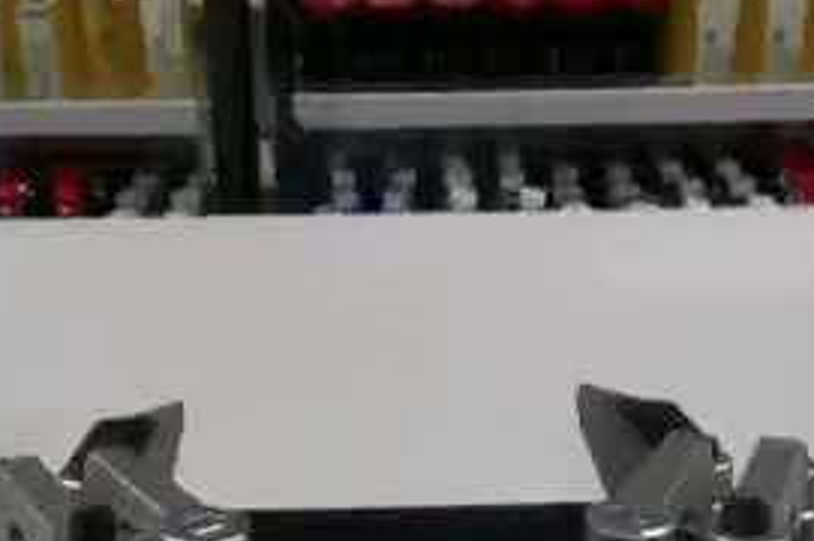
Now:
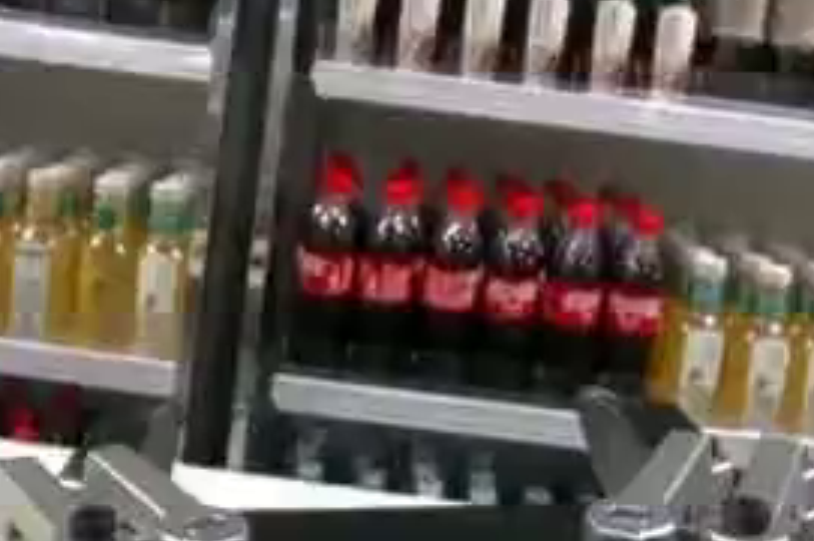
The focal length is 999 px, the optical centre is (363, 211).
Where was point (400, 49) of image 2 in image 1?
out of view
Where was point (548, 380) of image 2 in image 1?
[564, 61]
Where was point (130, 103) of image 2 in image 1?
out of view
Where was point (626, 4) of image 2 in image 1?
out of view
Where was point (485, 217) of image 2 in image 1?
out of view
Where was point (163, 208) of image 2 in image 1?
out of view
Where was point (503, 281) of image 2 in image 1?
out of view
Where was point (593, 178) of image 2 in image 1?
out of view
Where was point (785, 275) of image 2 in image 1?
out of view
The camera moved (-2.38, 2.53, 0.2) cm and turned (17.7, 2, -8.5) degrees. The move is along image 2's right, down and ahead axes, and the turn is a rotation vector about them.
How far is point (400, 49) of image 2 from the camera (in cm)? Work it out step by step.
In image 1: out of view, so can't triangulate
Depth by eye: about 117.1 cm
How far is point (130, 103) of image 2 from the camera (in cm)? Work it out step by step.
In image 1: out of view, so can't triangulate
Depth by eye: about 143.6 cm
